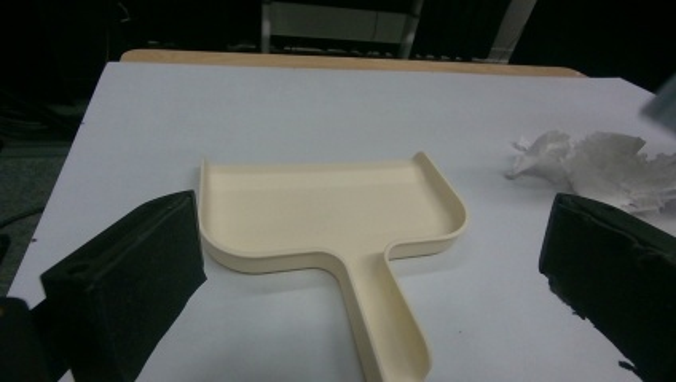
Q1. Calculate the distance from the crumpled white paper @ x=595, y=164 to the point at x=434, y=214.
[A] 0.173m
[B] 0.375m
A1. A

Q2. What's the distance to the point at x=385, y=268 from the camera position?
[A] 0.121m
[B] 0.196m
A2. B

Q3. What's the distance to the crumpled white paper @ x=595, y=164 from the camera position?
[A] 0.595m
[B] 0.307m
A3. B

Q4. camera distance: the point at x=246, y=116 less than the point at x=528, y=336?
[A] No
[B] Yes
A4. A

